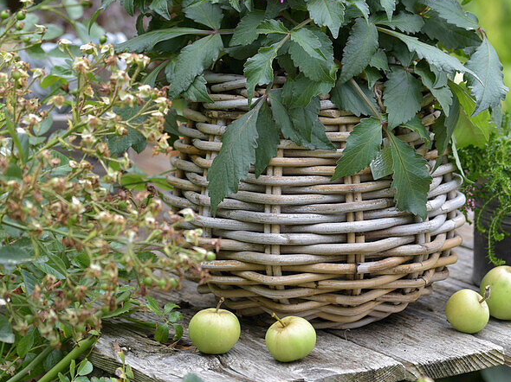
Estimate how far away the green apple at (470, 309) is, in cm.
249.3
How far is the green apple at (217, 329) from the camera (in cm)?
241.2
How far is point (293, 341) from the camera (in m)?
2.397
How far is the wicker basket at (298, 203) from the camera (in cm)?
244.1
